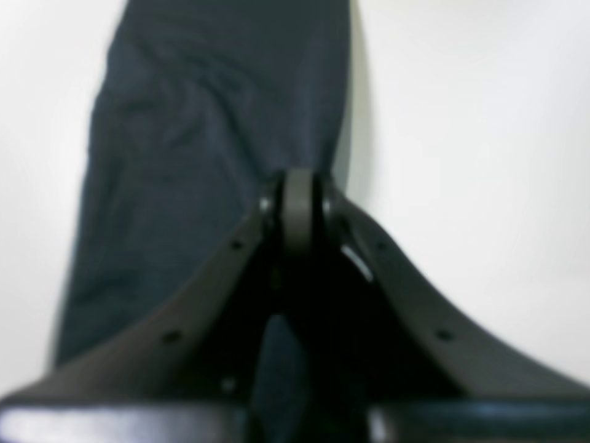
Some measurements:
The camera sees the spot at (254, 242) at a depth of 9 cm.
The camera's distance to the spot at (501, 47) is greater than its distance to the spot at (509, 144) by 2 cm.
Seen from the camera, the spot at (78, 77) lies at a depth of 20 cm.
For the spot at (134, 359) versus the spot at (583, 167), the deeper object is the spot at (583, 167).
